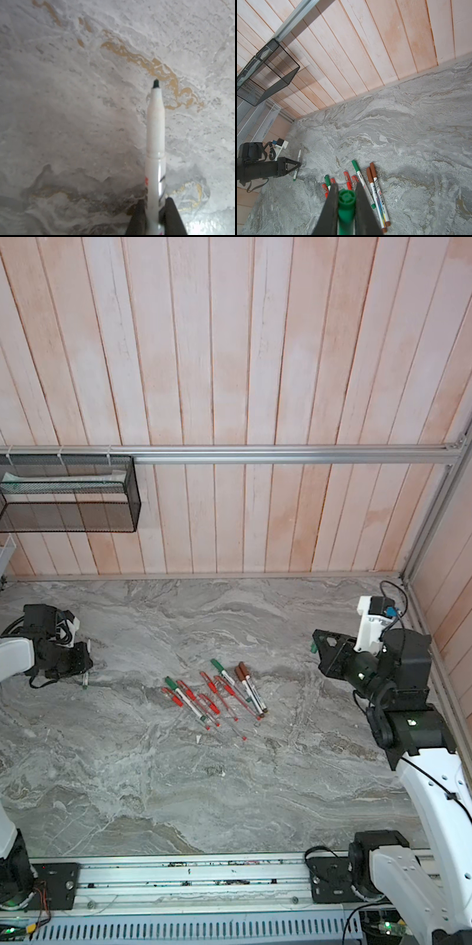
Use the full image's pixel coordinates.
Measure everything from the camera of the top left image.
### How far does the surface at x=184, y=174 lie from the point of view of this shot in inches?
3.9 inches

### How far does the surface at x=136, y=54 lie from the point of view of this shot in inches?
3.8 inches

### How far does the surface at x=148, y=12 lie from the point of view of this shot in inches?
3.7 inches

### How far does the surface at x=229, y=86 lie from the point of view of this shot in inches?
3.9 inches

